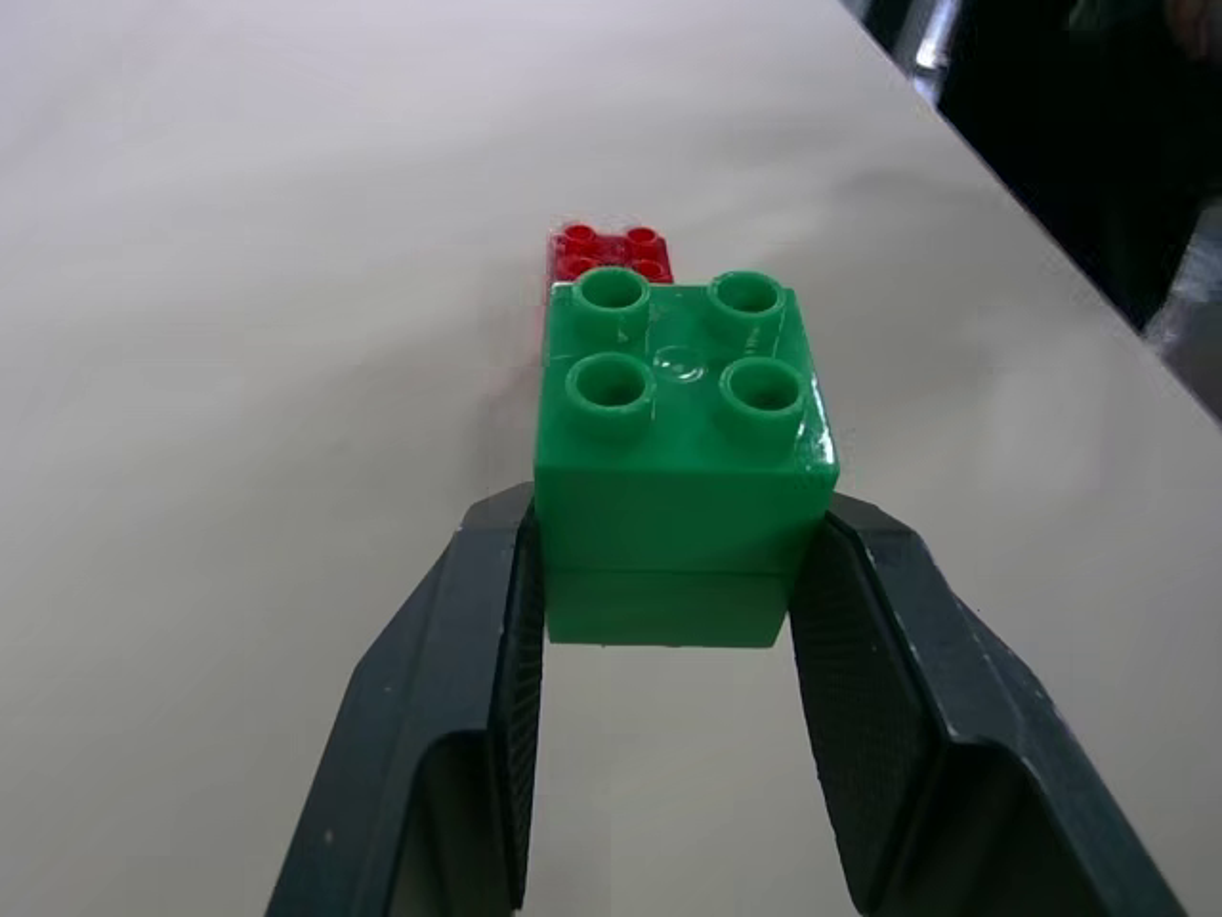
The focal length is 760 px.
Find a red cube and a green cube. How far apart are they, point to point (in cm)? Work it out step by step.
Red cube: at (611, 251), depth ~ 21.4 cm
Green cube: at (678, 449), depth ~ 8.3 cm
Offset in the image plane ~ 5.9 cm
Depth offset = 21.4 - 8.3 = 13.1 cm
Distance = sqrt(offset in the image plane**2 + depth offset**2) = sqrt(5.9**2 + 13.1**2) = 14.4 cm
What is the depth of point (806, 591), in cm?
9.1
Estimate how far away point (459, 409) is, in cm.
19.5
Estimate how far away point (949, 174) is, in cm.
31.3
